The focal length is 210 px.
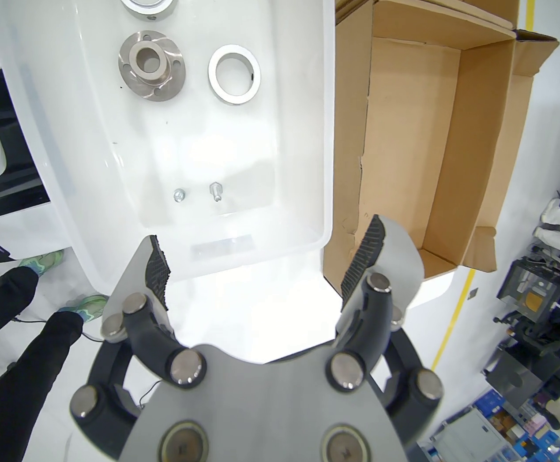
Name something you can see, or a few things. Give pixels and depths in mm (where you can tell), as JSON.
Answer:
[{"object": "flange", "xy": [151, 65], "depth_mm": 165}, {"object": "clear tray", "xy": [325, 131]}]

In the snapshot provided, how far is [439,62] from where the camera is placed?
0.26m

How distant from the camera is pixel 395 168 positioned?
1.003ft

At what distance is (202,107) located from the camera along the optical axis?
0.20 metres

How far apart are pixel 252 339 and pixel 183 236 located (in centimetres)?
21.9

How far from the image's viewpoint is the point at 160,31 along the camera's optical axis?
16.7 centimetres

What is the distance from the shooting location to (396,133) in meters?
0.28

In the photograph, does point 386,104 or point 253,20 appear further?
point 386,104

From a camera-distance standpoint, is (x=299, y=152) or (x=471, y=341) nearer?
(x=299, y=152)

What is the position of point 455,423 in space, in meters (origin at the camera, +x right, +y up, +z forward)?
(3.380, -3.706, 3.837)

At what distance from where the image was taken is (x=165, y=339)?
0.220 feet

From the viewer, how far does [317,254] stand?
32.9 cm

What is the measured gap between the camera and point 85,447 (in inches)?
53.87

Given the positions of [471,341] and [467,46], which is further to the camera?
[471,341]

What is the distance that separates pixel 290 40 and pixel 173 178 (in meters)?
0.19

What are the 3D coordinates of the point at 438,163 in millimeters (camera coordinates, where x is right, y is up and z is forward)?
(246, 104, 327)

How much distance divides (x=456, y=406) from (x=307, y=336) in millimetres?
5587

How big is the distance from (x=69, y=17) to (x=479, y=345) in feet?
13.85
